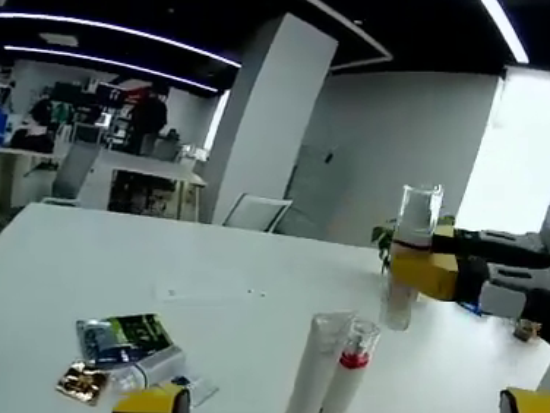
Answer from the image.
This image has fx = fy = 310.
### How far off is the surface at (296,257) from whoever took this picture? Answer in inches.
approximately 45.1 in

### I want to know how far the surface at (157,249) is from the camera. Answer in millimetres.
approximately 832 mm

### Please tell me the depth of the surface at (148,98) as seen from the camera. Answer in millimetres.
approximately 4043 mm

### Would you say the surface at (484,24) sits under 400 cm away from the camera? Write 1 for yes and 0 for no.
1

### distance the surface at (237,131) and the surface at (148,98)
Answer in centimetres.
approximately 206.2 cm

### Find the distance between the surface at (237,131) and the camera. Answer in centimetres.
approximately 292.6 cm

